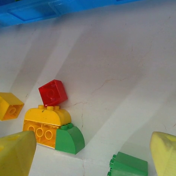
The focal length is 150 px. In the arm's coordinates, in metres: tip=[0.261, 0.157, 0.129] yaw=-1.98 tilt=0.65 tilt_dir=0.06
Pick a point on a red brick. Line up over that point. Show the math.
Red brick: at (53, 92)
Going straight down, the gripper lands at: (120, 118)
Offset right in the picture ≈ -0.093 m
Offset up in the picture ≈ 0.036 m
Picture right, in the arm's axes = (cos(yaw), sin(yaw)) = (cos(-1.98), sin(-1.98)) = (-0.398, -0.917)
Picture up, in the arm's axes = (-sin(yaw), cos(yaw)) = (0.917, -0.398)
Move = offset right × picture right + offset up × picture up = -0.093 × (-0.398, -0.917) + 0.036 × (0.917, -0.398) = (0.070, 0.071) m
Target = tip + move = (0.261, 0.157) + (0.070, 0.071) = (0.331, 0.228) m
Distance to move = √(0.070² + 0.071²) = 0.100 m
Already lined up (within 0.02 m)? 0.100 ≥ 0.02, so no
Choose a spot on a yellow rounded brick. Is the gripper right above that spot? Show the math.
Yellow rounded brick: at (46, 121)
Going straight down, the gripper lands at: (120, 118)
Offset right in the picture ≈ -0.097 m
Offset up in the picture ≈ -0.005 m
Picture right, in the arm's axes = (cos(yaw), sin(yaw)) = (cos(-1.98), sin(-1.98)) = (-0.398, -0.917)
Picture up, in the arm's axes = (-sin(yaw), cos(yaw)) = (0.917, -0.398)
Move = offset right × picture right + offset up × picture up = -0.097 × (-0.398, -0.917) + (-0.005) × (0.917, -0.398) = (0.034, 0.091) m
Target = tip + move = (0.261, 0.157) + (0.034, 0.091) = (0.295, 0.248) m
Distance to move = √(0.034² + 0.091²) = 0.097 m
Lined up (within 0.02 m)? 0.097 ≥ 0.02, so no
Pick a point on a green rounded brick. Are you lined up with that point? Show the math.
Green rounded brick: at (70, 138)
Going straight down, the gripper lands at: (120, 118)
Offset right in the picture ≈ -0.060 m
Offset up in the picture ≈ -0.025 m
Picture right, in the arm's axes = (cos(yaw), sin(yaw)) = (cos(-1.98), sin(-1.98)) = (-0.398, -0.917)
Picture up, in the arm's axes = (-sin(yaw), cos(yaw)) = (0.917, -0.398)
Move = offset right × picture right + offset up × picture up = -0.060 × (-0.398, -0.917) + (-0.025) × (0.917, -0.398) = (0.001, 0.065) m
Target = tip + move = (0.261, 0.157) + (0.001, 0.065) = (0.262, 0.222) m
Distance to move = √(0.001² + 0.065²) = 0.065 m
Lined up (within 0.02 m)? 0.065 ≥ 0.02, so no
